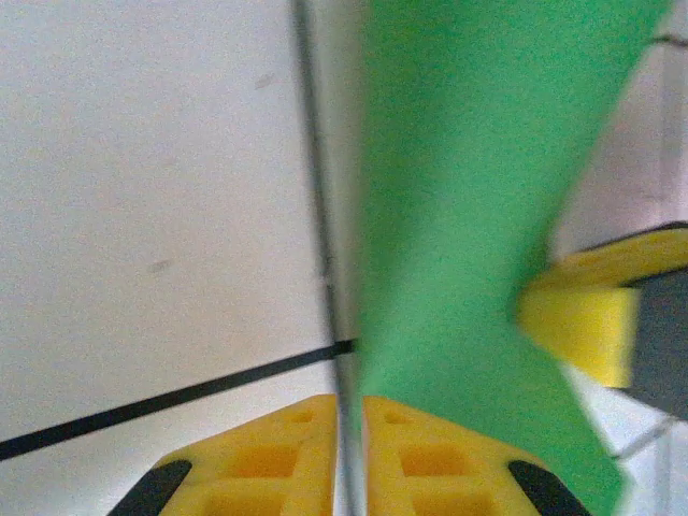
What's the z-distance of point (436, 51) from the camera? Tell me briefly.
From where the picture was taken, point (436, 51) is about 12.3 centimetres away.

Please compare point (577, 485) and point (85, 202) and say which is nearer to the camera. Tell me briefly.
Comparing point (577, 485) with point (85, 202), the nearer to the camera is point (85, 202).

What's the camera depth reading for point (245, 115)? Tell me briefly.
Point (245, 115) is at a depth of 10.1 centimetres.

